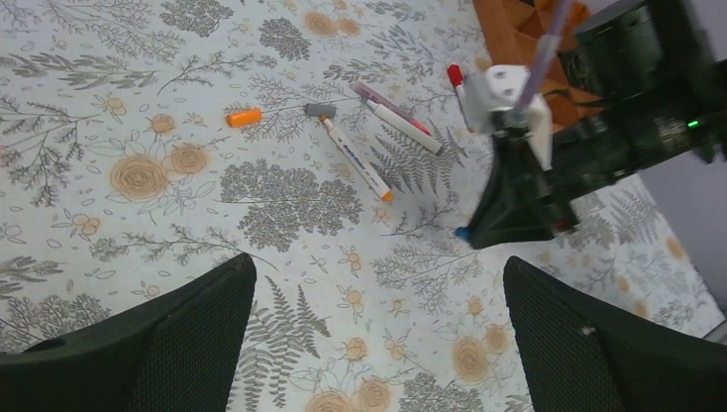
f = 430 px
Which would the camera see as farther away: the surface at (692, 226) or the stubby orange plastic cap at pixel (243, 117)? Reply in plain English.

That's the surface at (692, 226).

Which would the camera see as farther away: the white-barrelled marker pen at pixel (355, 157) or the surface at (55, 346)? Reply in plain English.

That's the white-barrelled marker pen at pixel (355, 157).

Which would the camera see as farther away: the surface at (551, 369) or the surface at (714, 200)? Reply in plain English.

That's the surface at (714, 200).

